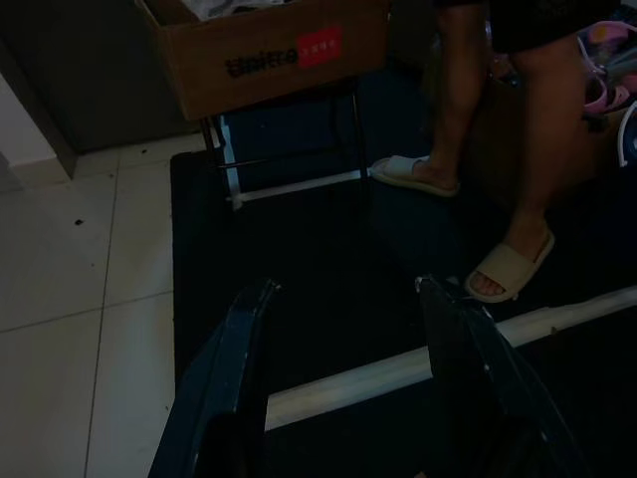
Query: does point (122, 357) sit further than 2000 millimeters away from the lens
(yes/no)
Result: No.
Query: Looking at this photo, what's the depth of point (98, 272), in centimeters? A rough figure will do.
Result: Depth: 106 centimeters.
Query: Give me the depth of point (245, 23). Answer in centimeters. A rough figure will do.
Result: Approximately 70 centimeters.
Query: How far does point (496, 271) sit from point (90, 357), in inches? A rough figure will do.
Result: Somewhere around 37 inches.
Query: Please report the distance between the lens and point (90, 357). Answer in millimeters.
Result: About 909 millimeters from the camera.
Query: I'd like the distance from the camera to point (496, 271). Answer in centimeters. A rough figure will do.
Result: The camera is 92 centimeters from point (496, 271).
